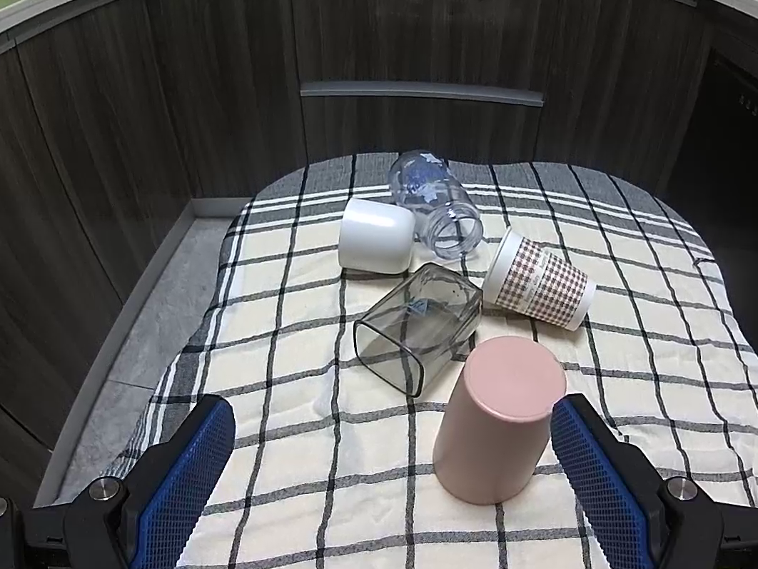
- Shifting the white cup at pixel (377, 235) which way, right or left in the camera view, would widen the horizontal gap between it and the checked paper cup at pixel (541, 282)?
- left
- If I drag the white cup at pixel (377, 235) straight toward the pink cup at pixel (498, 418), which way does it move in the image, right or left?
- right
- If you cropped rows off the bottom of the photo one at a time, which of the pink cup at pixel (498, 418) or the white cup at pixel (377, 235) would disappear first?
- the pink cup
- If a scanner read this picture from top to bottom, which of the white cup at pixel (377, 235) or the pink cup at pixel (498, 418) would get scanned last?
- the pink cup
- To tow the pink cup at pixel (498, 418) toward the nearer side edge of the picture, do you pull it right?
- yes
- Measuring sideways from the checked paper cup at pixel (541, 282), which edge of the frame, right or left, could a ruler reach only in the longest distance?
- left
